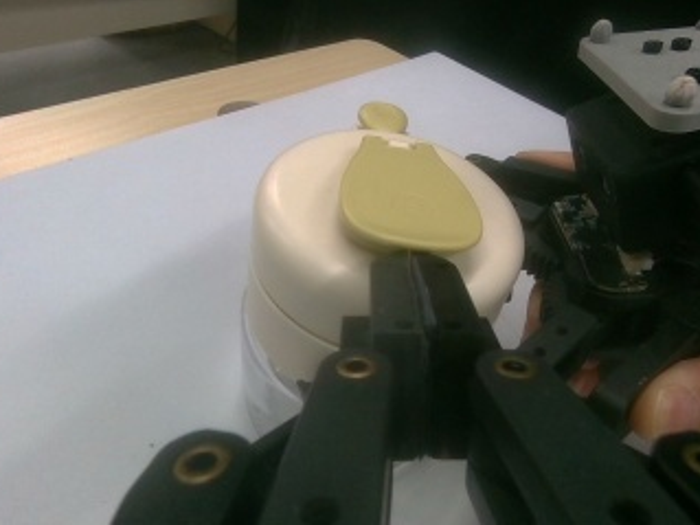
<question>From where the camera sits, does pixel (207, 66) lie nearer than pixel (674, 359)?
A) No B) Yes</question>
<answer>A</answer>
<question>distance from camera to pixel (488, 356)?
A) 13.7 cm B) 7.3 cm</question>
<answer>B</answer>
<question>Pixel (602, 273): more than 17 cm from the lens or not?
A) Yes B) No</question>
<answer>B</answer>
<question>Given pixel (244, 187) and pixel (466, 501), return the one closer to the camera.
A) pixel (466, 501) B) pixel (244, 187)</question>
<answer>A</answer>
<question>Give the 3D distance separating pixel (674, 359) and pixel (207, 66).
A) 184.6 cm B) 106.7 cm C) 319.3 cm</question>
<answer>A</answer>
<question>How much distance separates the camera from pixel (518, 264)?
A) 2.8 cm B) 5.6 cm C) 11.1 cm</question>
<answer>C</answer>
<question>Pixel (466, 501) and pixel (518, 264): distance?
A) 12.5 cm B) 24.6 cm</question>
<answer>A</answer>
